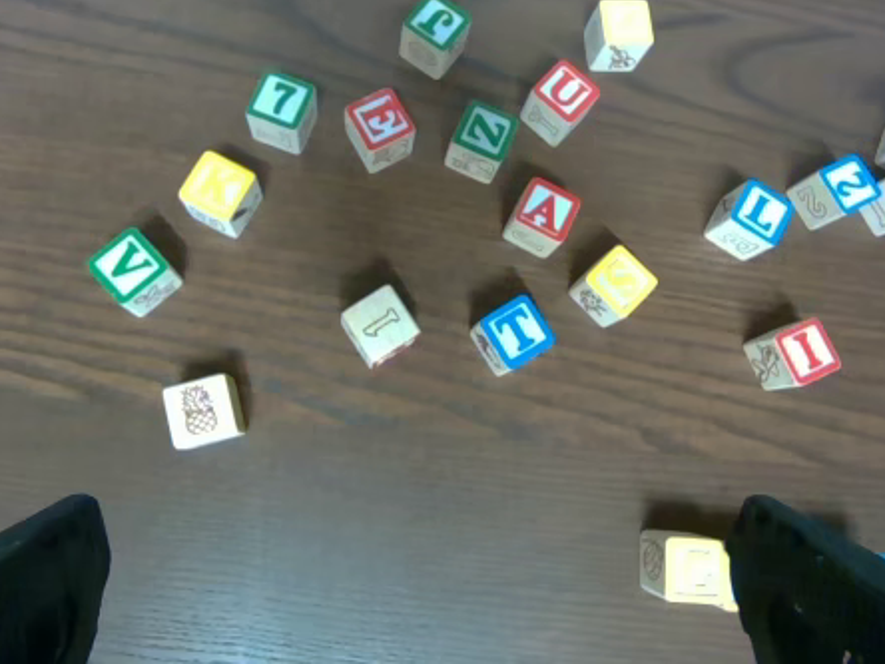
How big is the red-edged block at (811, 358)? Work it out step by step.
Real size ≈ 3.2 cm
Edges: (794, 325), (821, 378)
Size in pixels = √((821 - 794)² + (378 - 325)²) = 59 px
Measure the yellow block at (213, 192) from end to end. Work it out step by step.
Real size ≈ 3.2 cm
Edges: (203, 213), (230, 159)
Size in pixels = √((230 - 203)² + (213 - 159)²) = 60 px
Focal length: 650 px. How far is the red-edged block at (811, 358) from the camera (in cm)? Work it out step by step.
Depth = focal length × real size / size in pixels = 650 × 3.2 / 59 = 35.3 cm
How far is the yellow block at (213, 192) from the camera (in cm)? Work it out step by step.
Depth = focal length × real size / size in pixels = 650 × 3.2 / 60 = 34.7 cm
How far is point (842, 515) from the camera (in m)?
0.361
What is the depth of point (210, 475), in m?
0.334
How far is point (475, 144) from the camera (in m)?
0.356
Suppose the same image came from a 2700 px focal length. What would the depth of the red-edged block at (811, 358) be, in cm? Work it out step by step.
Depth = focal length × real size / size in pixels = 2700 × 3.2 / 59 = 146.4 cm
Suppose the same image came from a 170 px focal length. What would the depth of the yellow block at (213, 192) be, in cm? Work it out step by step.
Depth = focal length × real size / size in pixels = 170 × 3.2 / 60 = 9.1 cm
